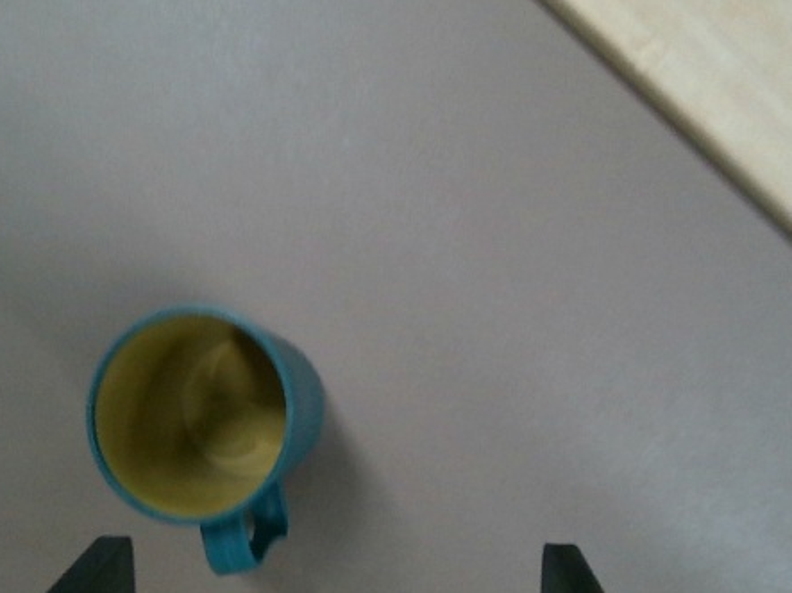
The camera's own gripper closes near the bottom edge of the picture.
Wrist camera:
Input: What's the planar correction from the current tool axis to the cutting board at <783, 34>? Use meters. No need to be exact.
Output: 0.21 m right, 0.19 m up
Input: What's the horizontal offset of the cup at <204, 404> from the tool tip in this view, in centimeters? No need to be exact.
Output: 8 cm left
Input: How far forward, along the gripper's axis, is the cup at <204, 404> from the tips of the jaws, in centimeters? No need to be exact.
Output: 19 cm
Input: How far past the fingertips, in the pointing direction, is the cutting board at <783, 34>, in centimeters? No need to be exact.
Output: 20 cm
